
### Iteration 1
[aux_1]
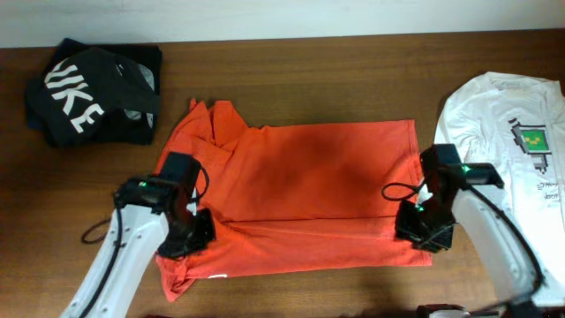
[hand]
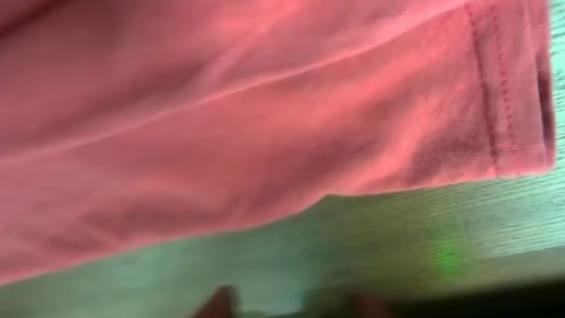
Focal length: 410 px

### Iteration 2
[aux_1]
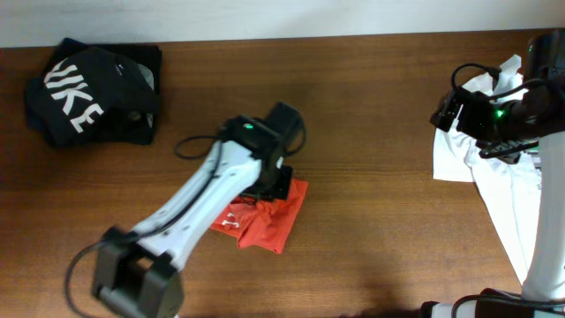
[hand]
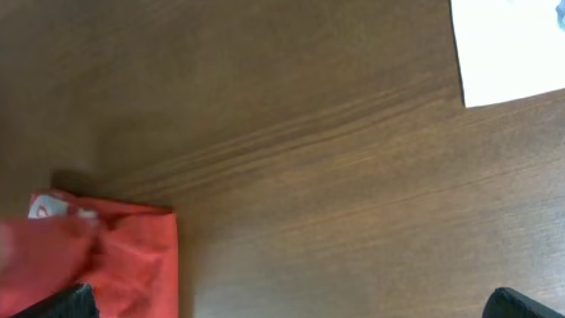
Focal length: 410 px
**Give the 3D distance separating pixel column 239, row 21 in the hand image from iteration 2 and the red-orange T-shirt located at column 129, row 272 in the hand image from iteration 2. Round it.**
28 centimetres

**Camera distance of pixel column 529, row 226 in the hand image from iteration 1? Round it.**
18 centimetres

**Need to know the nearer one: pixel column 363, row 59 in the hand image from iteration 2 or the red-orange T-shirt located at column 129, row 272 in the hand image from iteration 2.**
pixel column 363, row 59 in the hand image from iteration 2

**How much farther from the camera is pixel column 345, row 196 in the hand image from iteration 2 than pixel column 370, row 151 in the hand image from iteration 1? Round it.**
22 centimetres

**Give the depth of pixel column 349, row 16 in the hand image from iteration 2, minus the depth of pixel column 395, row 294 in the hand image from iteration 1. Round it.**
14 centimetres

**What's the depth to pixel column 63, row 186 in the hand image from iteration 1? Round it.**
20 centimetres

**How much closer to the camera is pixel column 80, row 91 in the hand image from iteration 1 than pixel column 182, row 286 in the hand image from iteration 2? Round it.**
30 centimetres

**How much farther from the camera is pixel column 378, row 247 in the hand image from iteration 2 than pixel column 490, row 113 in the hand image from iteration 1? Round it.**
23 centimetres

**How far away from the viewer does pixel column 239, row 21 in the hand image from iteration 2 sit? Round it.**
40 centimetres

